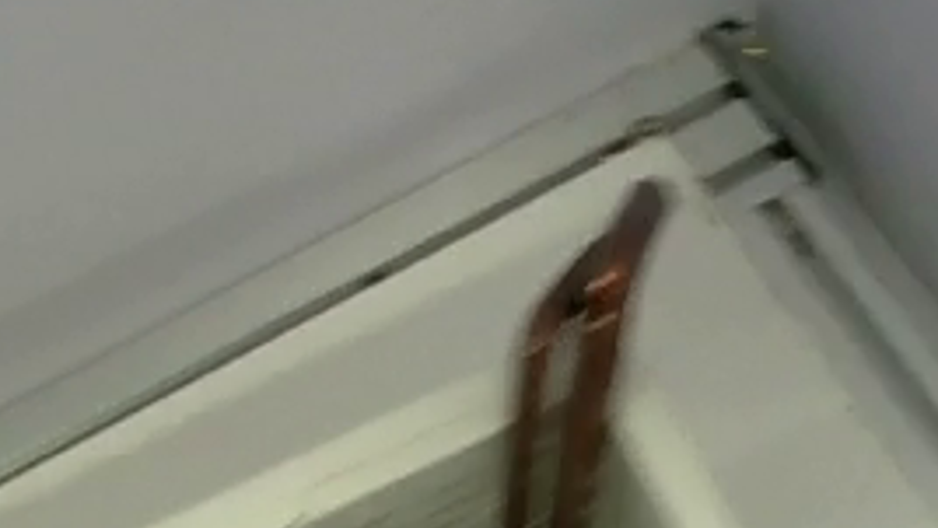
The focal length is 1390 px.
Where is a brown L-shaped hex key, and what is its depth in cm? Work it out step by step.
Location: (586, 302)
Edge pixels: (507, 487), (592, 506)
Size in pixels = √((592 − 507)² + (506 − 487)²) = 87 px
True size ≈ 1.9 cm
Depth = focal length × true size / size in pixels = 1390 × 1.9 / 87 = 30.4 cm
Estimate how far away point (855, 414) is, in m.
0.42
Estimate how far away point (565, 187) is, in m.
0.47
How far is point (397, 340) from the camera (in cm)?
46.5
